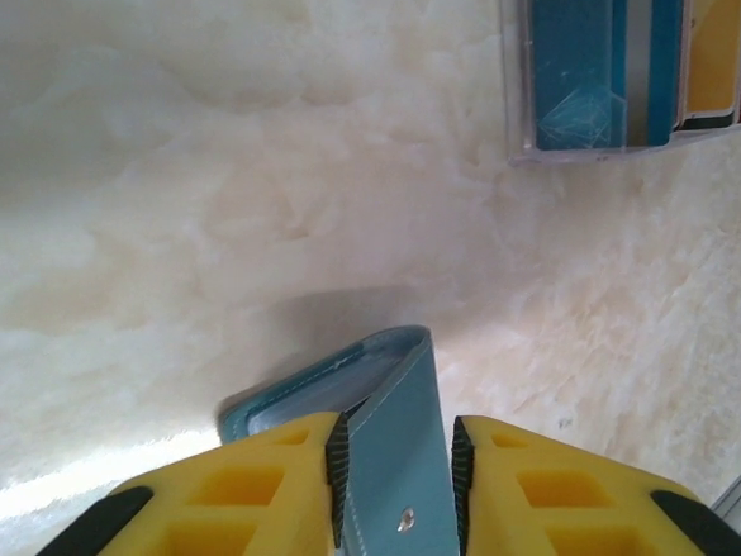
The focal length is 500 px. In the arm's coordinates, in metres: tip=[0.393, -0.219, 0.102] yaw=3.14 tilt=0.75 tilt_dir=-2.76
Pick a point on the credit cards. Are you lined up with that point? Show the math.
Credit cards: at (646, 37)
Where the gripper would land if lowered straight down: (224, 323)
Gap right in the image ≈ 0.153 m
Gap up in the image ≈ 0.099 m
Image right, in the arm's axes = (cos(yaw), sin(yaw)) = (cos(3.14), sin(3.14)) = (-1.000, 0.002)
Image up, in the arm's axes = (-sin(yaw), cos(yaw)) = (-0.002, -1.000)
Move = gap right × image right + gap up × image up = 0.153 × (-1.000, 0.002) + 0.099 × (-0.002, -1.000) = (-0.153, -0.099) m
Target = tip + move = (0.393, -0.219) + (-0.153, -0.099) = (0.240, -0.318) m
Length of the move = √((-0.153)² + (-0.099)²) = 0.182 m
Lined up (within 0.02 m)? 0.182 ≥ 0.02, so no
